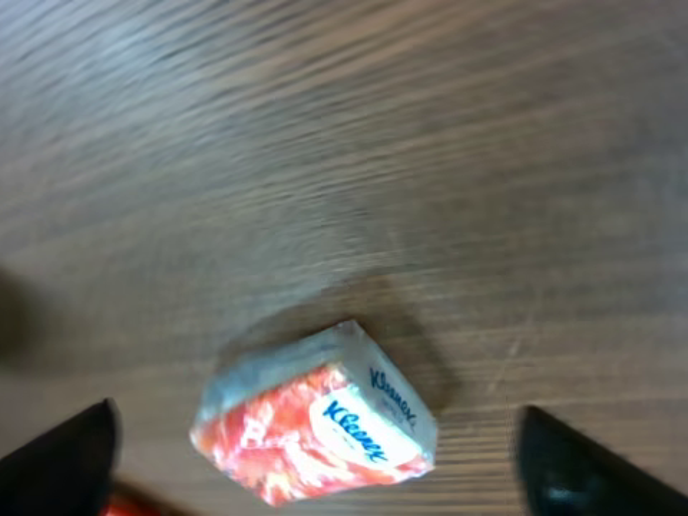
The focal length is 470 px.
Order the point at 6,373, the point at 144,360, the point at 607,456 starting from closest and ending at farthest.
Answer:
the point at 607,456 < the point at 144,360 < the point at 6,373

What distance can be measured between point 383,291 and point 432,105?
0.190 feet

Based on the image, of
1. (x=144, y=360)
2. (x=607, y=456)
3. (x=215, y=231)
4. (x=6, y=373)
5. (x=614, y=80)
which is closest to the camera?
(x=607, y=456)

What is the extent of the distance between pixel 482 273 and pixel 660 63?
63mm

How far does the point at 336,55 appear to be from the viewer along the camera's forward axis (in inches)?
4.40

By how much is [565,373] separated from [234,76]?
0.132m

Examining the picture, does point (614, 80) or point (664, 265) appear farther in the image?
point (664, 265)

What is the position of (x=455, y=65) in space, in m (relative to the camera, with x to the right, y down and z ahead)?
(0.026, -0.045, 0.109)

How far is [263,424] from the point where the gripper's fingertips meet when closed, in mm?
58

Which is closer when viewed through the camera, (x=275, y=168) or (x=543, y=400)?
(x=275, y=168)

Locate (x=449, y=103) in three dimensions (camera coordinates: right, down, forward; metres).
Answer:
(0.025, -0.037, 0.113)

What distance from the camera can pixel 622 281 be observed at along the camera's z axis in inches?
5.11

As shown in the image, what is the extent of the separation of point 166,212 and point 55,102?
4.5 cm

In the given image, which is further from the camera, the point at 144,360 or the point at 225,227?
the point at 144,360

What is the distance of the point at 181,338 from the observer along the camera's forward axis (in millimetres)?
176

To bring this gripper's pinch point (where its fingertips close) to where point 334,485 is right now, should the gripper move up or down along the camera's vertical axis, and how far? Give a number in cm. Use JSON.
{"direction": "down", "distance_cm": 3.8}

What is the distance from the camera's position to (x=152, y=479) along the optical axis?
0.779 ft

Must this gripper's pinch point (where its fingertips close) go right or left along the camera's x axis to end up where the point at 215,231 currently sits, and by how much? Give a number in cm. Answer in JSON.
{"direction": "left", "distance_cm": 3.5}

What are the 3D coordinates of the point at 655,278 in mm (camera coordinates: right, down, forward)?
(83, 6, 128)

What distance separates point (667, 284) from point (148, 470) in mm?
238

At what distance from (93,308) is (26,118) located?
7.5 cm

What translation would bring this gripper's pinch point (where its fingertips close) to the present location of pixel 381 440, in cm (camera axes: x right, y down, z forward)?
(1.7, 1.9, 4.2)

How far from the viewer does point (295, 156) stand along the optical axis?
5.02 inches

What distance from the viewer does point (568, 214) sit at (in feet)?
0.402

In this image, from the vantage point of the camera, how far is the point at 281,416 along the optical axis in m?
0.141

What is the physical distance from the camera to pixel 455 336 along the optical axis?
150mm

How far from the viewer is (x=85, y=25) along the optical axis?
11.8 centimetres
